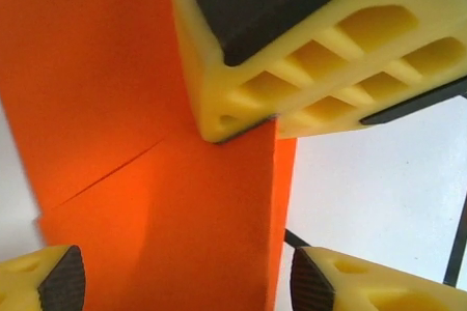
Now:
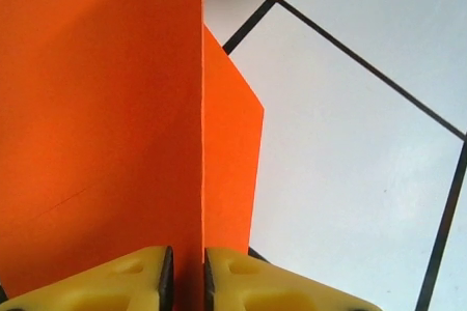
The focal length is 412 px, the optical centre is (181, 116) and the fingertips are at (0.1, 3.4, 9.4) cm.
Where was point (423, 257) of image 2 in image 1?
[451, 228]
